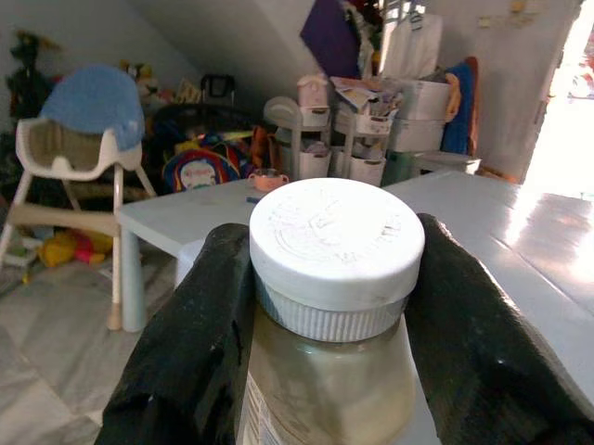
### From where the camera is, is the spot at (372, 223) the more distant one compared to the spot at (96, 421)?
No.

### What distance separates the white ribbed screw lid near (336, 243) from the camera, in cm?
7.2 cm.

### what is distance between the spot at (288, 220) and the white ribbed screw lid near (336, 243)
(Unit: cm)
1.3 cm.

### What is the true 3D distance from the spot at (471, 270) to the spot at (372, 223), in cm?
2.1 cm.

### Report the depth value at the spot at (463, 291). (Unit: cm)
6.5 cm.

